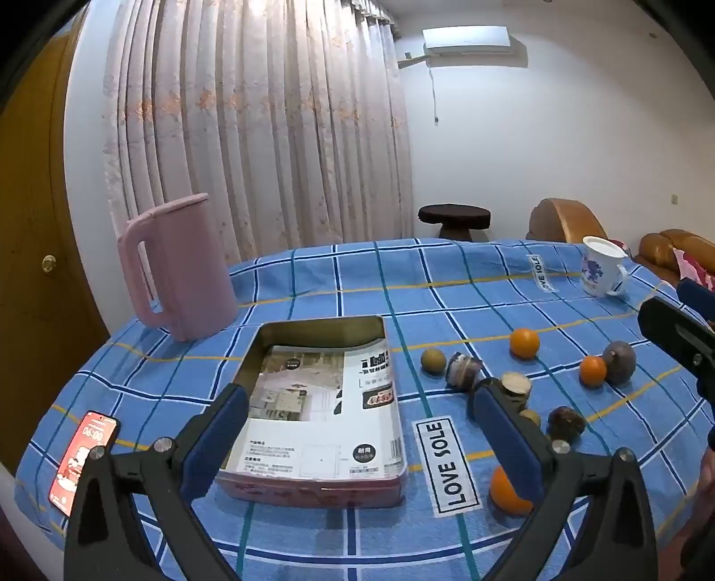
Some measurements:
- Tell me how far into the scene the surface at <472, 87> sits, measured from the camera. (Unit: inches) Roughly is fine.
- 69 inches
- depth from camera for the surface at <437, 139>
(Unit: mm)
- 2195 millimetres
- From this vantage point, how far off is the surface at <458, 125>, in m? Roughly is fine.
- 2.04 metres
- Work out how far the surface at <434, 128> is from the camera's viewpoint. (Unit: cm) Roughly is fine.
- 215 centimetres
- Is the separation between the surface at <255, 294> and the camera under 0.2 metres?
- No
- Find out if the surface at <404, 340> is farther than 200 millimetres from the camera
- Yes
